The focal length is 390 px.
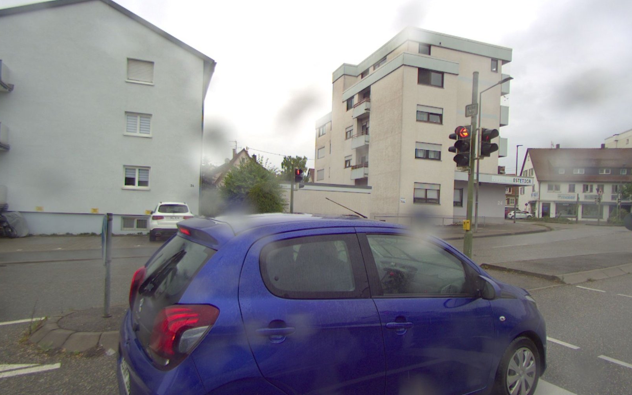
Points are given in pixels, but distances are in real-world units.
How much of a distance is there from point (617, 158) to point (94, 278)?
268 ft

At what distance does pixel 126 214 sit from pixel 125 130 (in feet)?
13.6

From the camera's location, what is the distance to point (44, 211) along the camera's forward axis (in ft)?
59.4

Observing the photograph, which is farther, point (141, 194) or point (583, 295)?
point (141, 194)

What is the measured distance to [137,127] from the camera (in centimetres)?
1984

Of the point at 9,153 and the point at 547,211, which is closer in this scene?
the point at 9,153

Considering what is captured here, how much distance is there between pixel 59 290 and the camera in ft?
59.4

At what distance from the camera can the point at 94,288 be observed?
18.7 meters

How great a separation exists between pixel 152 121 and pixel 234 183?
600 centimetres

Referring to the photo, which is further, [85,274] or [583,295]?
[85,274]

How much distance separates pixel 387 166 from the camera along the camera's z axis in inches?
1218

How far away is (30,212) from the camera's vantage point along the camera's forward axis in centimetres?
1789

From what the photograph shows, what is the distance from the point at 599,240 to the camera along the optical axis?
13.5 m

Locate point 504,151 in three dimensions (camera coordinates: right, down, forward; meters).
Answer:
(17.07, -4.00, 35.72)

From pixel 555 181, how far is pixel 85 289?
7364 centimetres

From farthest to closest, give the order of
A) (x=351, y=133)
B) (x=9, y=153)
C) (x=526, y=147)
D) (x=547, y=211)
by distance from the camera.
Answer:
(x=526, y=147) > (x=547, y=211) > (x=351, y=133) > (x=9, y=153)

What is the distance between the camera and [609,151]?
71.3m

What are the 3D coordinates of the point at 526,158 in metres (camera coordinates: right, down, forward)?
(39.57, -6.91, 74.09)

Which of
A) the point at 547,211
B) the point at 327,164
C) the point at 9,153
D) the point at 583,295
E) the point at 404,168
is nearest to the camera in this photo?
the point at 583,295

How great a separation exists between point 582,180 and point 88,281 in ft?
250

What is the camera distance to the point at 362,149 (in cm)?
3604

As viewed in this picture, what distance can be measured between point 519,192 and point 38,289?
264ft

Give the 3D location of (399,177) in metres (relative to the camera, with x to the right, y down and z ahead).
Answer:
(6.32, -1.44, 29.60)
